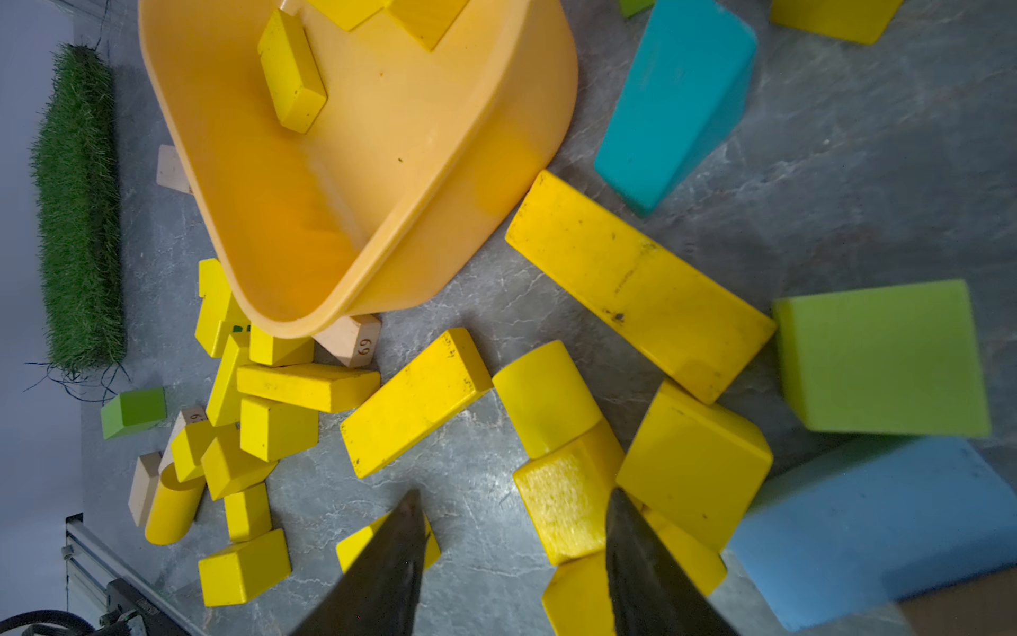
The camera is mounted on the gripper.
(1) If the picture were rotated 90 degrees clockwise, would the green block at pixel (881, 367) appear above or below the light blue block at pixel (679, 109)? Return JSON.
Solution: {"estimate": "below"}
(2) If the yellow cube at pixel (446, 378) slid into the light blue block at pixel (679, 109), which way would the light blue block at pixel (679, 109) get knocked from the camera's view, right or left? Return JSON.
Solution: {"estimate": "right"}
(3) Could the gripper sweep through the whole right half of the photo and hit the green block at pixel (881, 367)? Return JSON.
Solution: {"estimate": "yes"}
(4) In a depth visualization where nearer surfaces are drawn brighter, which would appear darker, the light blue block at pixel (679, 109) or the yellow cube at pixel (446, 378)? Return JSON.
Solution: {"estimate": "the yellow cube"}
